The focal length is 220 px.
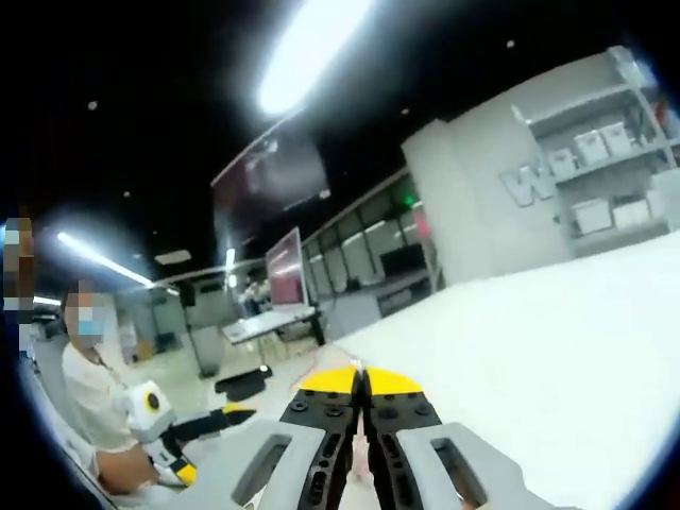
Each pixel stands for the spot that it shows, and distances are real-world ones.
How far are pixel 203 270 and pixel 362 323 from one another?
3.53m

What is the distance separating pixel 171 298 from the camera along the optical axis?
3233 millimetres

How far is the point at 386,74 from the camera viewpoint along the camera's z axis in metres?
1.68

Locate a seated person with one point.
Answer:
[101,409]

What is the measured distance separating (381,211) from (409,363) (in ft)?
12.88

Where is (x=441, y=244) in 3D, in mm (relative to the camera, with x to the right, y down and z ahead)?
(1130, -255, 2783)

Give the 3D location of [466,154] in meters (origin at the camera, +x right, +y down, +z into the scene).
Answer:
(1.465, -1.437, 2.428)

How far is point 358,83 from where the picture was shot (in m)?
1.77

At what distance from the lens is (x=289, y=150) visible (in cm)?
63.3

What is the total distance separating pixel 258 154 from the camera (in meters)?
0.69

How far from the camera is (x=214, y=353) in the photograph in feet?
9.56

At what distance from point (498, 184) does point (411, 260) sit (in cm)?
156.9

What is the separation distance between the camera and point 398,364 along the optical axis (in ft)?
1.34

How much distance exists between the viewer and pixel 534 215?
1.93m

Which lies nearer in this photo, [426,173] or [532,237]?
[532,237]

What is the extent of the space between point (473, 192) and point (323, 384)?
289.9cm

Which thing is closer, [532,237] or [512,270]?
[532,237]

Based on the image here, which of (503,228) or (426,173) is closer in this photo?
(503,228)
